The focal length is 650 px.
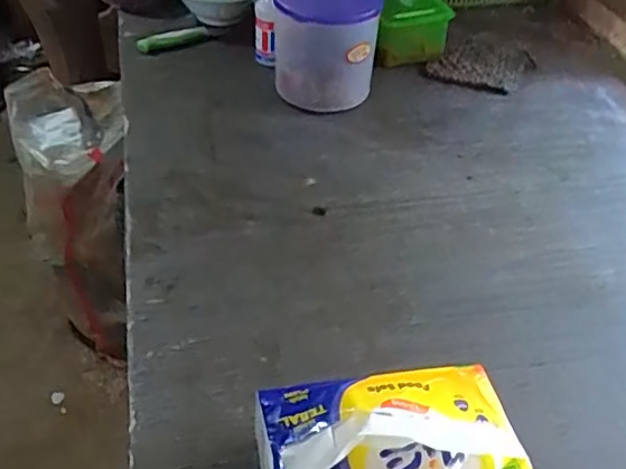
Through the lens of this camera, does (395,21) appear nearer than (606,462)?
No

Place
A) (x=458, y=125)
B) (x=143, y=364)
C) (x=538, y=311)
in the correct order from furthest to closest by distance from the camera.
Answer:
(x=458, y=125)
(x=538, y=311)
(x=143, y=364)

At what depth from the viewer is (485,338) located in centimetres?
60.4

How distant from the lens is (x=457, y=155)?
804mm

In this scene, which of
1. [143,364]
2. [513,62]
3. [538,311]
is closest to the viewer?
[143,364]

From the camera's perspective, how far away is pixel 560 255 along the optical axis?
0.679 metres

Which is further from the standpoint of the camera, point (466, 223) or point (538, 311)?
point (466, 223)

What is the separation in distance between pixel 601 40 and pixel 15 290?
4.820 feet

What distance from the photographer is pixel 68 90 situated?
1.275 m

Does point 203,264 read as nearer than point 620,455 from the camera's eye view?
No

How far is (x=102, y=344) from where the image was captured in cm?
167.6

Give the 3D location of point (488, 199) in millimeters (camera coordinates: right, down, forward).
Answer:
(202, -40, 746)

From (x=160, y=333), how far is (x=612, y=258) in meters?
0.464

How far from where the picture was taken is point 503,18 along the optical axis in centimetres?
107.7

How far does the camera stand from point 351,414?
0.439m

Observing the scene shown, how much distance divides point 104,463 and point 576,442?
4.172 feet

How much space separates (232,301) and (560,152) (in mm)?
465

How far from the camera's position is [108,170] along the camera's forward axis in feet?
4.357

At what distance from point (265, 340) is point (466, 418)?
205mm

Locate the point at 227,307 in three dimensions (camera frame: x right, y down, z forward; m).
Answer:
(-0.081, 0.069, 0.619)

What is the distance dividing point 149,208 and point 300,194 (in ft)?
0.551

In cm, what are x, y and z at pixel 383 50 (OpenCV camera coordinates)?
(10.1, -26.1, 93.2)

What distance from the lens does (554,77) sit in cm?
93.8
